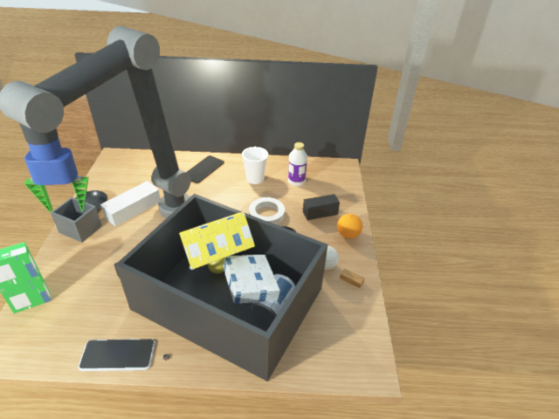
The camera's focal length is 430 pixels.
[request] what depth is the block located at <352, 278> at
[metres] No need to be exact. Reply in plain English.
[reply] The block located at <352, 278> appears at a camera distance of 1.17 m.
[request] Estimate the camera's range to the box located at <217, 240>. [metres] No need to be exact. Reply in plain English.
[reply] Relative to the camera, the box located at <217, 240> sits at a depth of 1.05 m.
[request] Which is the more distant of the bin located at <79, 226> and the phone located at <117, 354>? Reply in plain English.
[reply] Measured from the camera, the farther of the bin located at <79, 226> and the phone located at <117, 354> is the bin.
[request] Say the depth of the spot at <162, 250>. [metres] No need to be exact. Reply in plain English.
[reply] From the lens, the spot at <162, 250> is about 1.12 m away.
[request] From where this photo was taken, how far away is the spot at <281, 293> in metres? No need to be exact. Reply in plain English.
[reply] Along the camera's viewing axis, the spot at <281, 293> is 1.06 m out.
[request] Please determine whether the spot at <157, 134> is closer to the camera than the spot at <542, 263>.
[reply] Yes.
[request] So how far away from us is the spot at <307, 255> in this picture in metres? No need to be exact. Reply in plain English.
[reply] The camera sees the spot at <307, 255> at a depth of 1.10 m.
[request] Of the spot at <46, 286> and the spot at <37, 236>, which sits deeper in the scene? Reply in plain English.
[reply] Comparing the spot at <46, 286> with the spot at <37, 236>, the object at greater depth is the spot at <37, 236>.
